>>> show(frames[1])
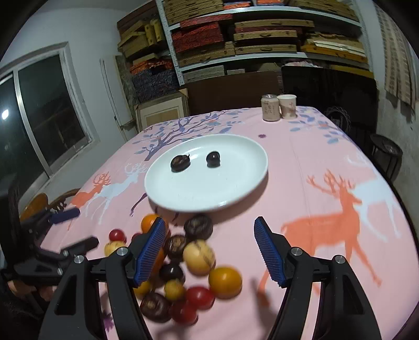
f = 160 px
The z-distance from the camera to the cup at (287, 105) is 47.8 cm.
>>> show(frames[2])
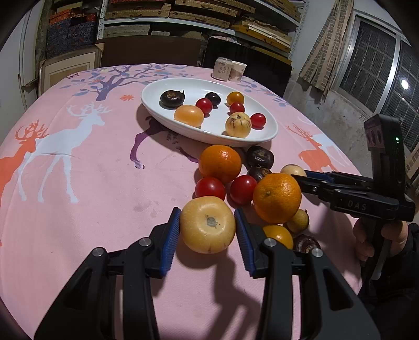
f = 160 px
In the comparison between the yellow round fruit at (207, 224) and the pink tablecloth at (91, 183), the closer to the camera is the yellow round fruit.
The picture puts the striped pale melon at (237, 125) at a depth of 21.9 cm.
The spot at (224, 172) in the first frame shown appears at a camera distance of 33.0 cm.
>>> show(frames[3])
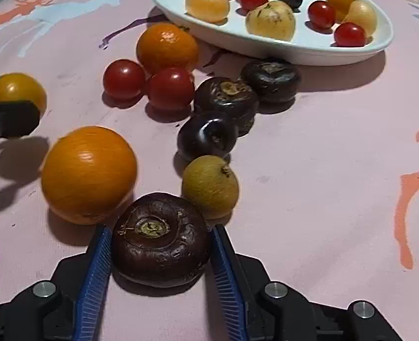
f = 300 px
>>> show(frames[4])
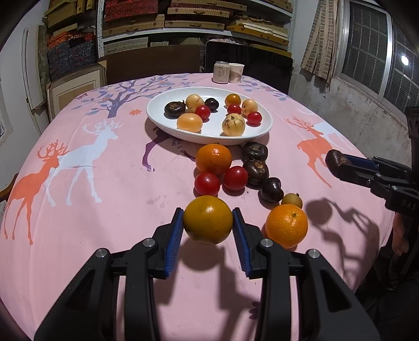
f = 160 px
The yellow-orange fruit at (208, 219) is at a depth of 10.3 cm.
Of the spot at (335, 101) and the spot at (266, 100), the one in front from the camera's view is the spot at (266, 100).
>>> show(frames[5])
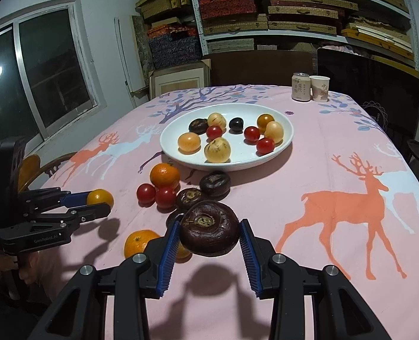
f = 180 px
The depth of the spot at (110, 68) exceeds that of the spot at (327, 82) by 80.3 cm.
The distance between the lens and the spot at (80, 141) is 118.0 cm.
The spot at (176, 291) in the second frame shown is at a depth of 9.6 cm.
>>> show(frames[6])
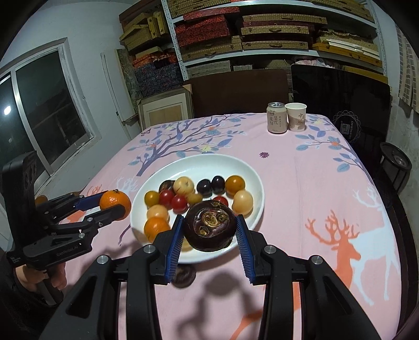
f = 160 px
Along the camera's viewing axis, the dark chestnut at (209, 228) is 10.9 cm out.
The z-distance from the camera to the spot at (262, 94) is 113.1 cm.
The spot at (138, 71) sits 136.4 cm from the camera.
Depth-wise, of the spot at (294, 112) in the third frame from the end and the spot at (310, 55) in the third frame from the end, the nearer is the spot at (294, 112) in the third frame from the end.
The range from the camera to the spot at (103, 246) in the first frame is 23.9 cm.
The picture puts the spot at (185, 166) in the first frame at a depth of 37.0 cm.
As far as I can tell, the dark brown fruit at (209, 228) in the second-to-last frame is 11.3 cm from the camera.
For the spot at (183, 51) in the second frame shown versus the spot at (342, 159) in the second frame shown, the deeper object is the spot at (183, 51) in the second frame shown.
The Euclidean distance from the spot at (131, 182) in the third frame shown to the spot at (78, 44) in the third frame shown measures 20.5 cm.
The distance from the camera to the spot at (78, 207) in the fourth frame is 15.3 cm.
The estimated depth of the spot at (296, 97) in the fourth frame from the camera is 151.5 cm.
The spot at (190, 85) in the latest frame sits 125.0 cm from the camera.
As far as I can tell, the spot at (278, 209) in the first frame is 23.5 cm from the camera.
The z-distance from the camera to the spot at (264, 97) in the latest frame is 114.3 cm.
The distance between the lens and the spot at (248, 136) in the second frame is 26.2 cm.
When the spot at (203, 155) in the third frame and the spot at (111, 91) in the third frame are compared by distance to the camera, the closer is the spot at (203, 155) in the third frame.
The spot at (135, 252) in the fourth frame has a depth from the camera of 6.8 cm.
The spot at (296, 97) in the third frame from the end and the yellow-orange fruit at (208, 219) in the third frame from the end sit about 197.1 cm from each other.
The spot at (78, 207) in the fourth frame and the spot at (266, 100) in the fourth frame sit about 56.3 cm from each other.
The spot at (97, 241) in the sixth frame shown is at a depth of 28.3 cm.
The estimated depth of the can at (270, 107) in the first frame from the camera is 49.1 cm.
